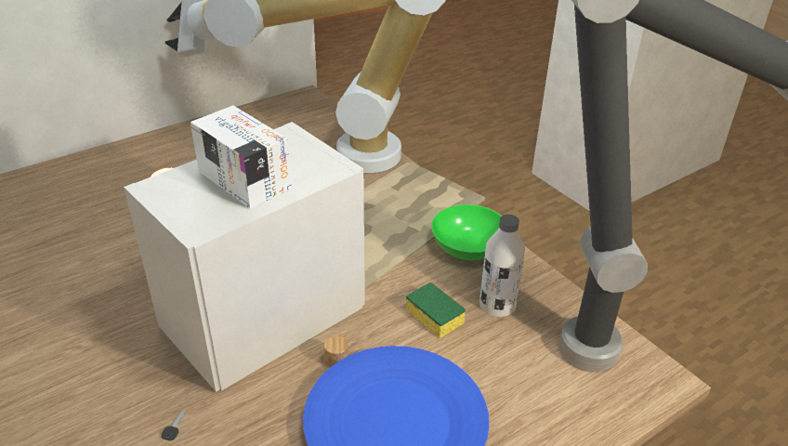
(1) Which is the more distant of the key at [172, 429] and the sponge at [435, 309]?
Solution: the sponge
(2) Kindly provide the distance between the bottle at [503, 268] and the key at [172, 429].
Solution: 54.1 cm
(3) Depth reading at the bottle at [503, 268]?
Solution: 114.9 cm
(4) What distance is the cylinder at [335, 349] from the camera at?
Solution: 109.9 cm
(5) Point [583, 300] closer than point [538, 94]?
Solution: yep
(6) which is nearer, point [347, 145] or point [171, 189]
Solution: point [171, 189]
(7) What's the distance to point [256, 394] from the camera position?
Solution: 107.4 cm
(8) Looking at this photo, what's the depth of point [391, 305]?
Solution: 122.8 cm
